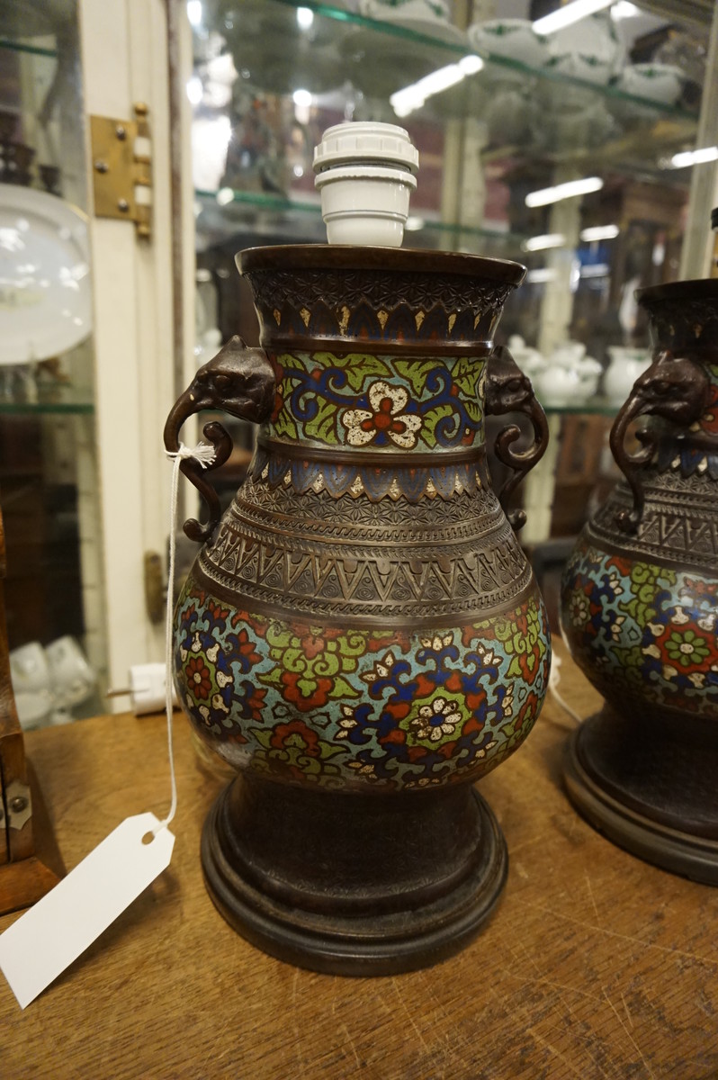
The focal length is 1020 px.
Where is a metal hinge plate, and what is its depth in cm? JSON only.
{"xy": [123, 168], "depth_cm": 59.2}
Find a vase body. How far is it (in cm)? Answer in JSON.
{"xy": [363, 614], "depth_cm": 40.3}
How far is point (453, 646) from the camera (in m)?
0.407
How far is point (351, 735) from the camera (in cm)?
40.2
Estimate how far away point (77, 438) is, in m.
0.695
